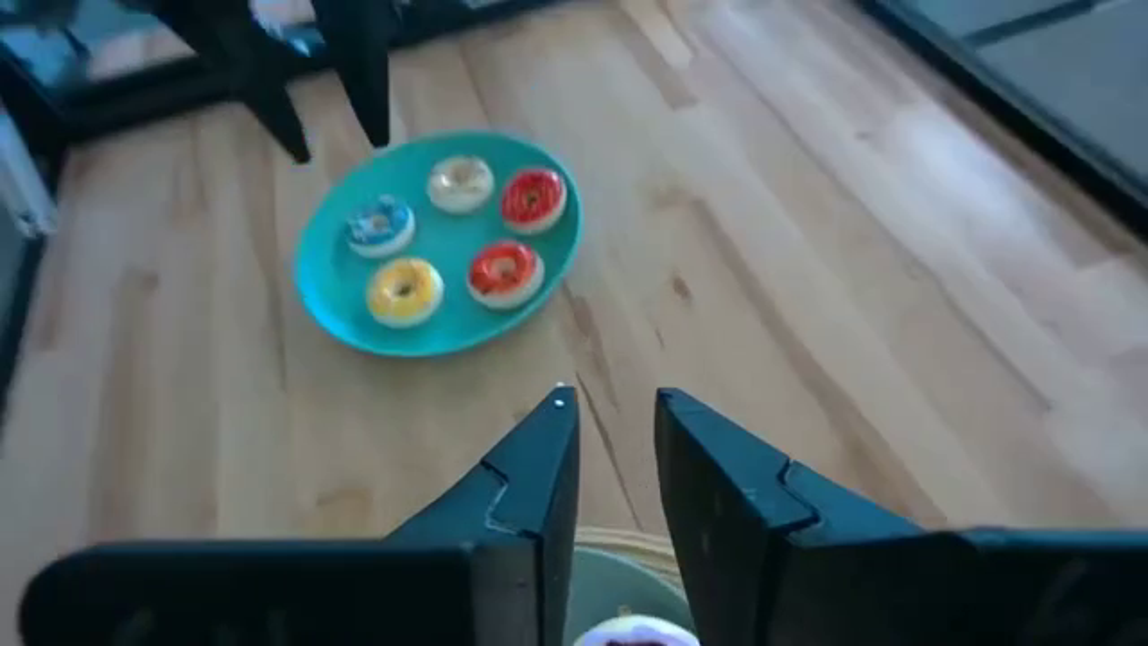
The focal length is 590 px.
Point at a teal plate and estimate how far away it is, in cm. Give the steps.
Location: (332, 270)
Opposite edges: (300, 291), (578, 198)
Span in pixels = sqrt((578 - 300)^2 + (291 - 198)^2) = 293 px
Actual span: about 19.6 cm
Distance = focal length * actual span / span in pixels = 590 * 19.6 / 293 = 39.5 cm
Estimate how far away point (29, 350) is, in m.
0.408
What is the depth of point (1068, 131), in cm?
40.1
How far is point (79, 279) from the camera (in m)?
0.443
